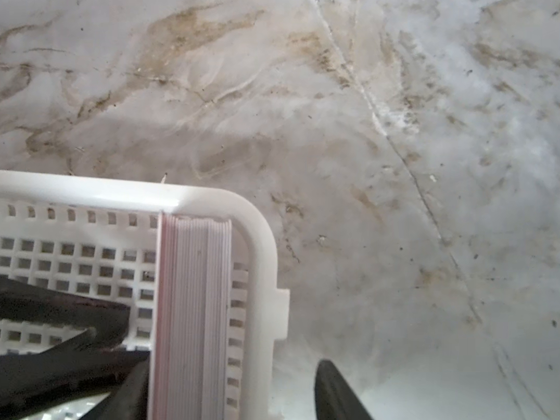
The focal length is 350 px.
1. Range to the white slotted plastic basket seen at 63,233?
5.9 inches
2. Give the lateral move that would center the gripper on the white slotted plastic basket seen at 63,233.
2.8 inches to the left
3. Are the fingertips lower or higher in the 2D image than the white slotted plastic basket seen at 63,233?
lower
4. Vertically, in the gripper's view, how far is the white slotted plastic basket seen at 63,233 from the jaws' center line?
0.1 inches up
